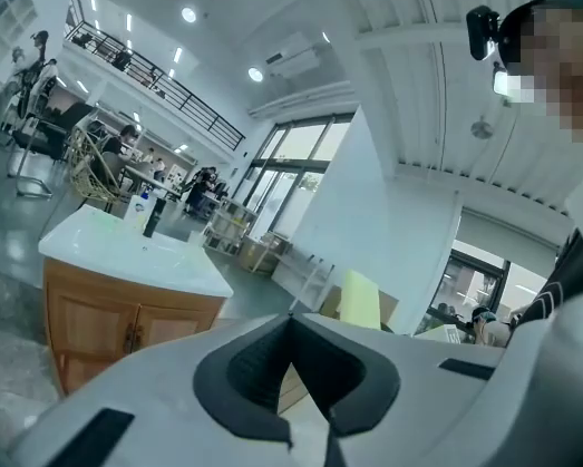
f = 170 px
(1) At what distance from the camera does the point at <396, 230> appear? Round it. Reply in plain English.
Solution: The camera is separated from the point at <396, 230> by 2.19 m.
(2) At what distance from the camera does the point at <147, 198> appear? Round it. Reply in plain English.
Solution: The camera is separated from the point at <147, 198> by 0.54 m.
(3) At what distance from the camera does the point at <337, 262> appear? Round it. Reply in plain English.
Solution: The camera is separated from the point at <337, 262> by 2.52 m.
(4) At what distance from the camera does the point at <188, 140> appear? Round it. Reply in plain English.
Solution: The camera is separated from the point at <188, 140> by 4.73 m.
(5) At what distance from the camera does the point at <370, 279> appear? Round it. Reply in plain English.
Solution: The camera is separated from the point at <370, 279> by 2.18 m.
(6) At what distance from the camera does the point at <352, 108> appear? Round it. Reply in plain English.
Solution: The camera is separated from the point at <352, 108> by 3.61 m.
